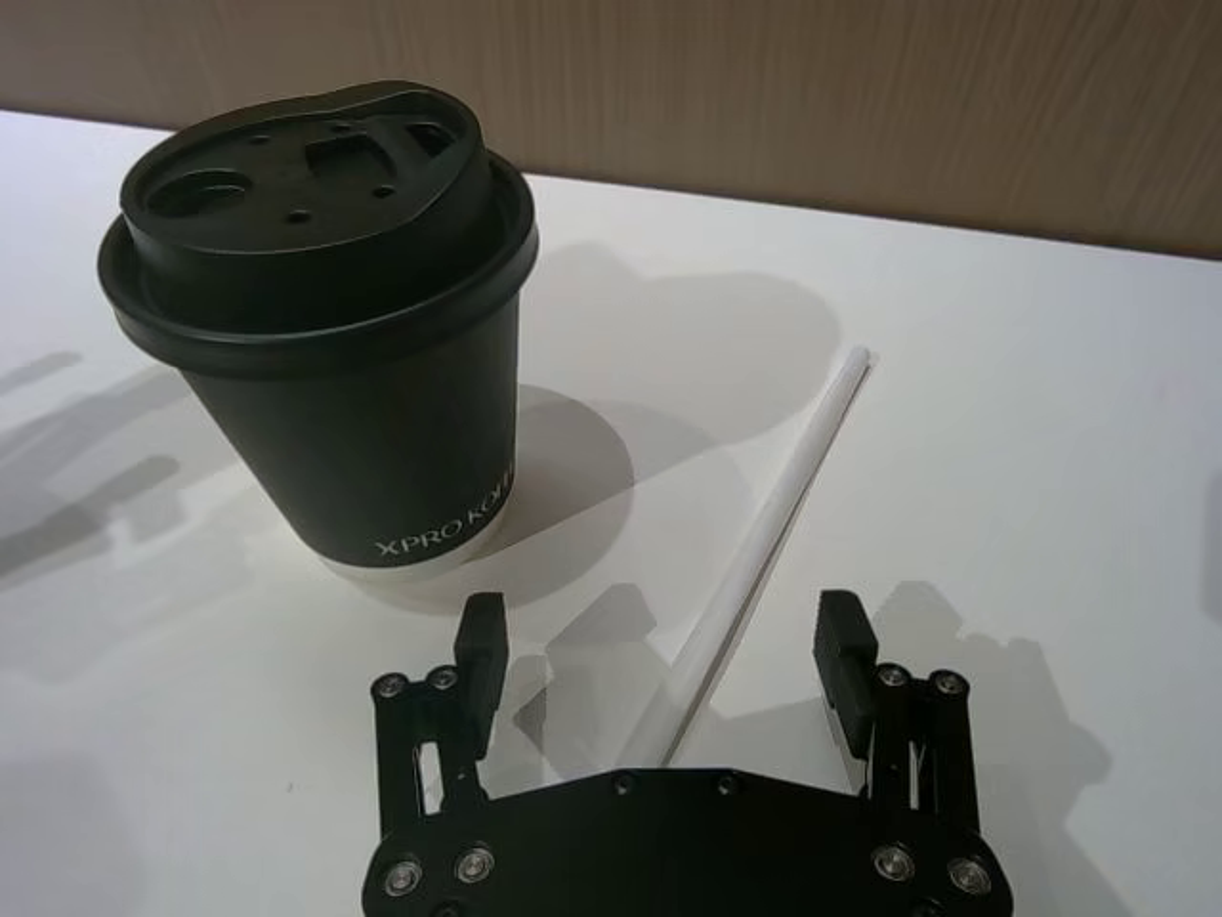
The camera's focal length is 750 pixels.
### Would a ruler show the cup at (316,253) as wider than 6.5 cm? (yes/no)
Yes.

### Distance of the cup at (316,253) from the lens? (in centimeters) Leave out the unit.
13.2

